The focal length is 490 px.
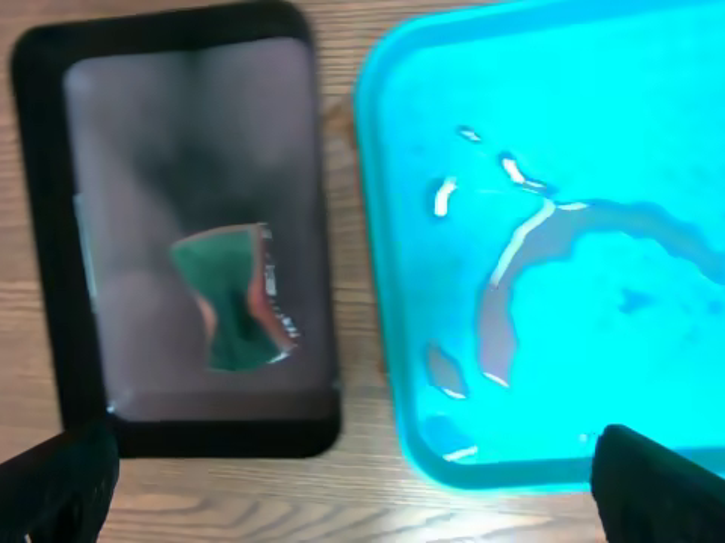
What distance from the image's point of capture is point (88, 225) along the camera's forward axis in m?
0.335

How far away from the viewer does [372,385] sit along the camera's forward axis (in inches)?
13.22

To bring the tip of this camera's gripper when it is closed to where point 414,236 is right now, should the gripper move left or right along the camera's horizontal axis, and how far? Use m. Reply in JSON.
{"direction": "right", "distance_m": 0.036}

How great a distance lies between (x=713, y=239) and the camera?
0.300 meters

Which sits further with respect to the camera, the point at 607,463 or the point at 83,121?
the point at 83,121

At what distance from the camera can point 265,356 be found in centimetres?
30.9

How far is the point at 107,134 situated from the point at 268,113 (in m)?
0.111

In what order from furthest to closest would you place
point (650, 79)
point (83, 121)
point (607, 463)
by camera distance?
point (83, 121) > point (650, 79) > point (607, 463)

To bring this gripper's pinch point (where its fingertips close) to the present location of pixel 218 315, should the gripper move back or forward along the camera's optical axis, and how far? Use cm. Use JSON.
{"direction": "forward", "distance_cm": 21.0}

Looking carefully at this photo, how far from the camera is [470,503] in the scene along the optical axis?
34.2 centimetres

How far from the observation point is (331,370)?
1.098 feet

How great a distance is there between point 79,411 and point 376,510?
217mm

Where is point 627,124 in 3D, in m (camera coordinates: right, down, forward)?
(0.160, -0.089, 0.296)

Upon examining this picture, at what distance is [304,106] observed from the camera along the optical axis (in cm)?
31.1

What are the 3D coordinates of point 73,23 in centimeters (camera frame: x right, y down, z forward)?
(-17.1, -14.7, 28.5)

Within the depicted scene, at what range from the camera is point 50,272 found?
1.014 ft

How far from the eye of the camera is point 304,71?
308 mm

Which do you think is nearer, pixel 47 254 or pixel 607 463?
pixel 607 463

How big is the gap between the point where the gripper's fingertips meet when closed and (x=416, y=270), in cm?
23.1

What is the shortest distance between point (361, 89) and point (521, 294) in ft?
0.534

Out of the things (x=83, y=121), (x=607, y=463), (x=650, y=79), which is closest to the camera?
(x=607, y=463)

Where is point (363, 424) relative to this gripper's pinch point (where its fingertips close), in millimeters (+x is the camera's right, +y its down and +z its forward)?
(3, 72, 245)

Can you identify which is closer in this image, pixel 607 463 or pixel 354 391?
pixel 607 463

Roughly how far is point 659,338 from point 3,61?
470 millimetres

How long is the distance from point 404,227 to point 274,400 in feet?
0.492

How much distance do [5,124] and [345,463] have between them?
33.4 centimetres

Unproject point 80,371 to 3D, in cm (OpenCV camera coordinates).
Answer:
(-19.2, 6.8, 33.0)
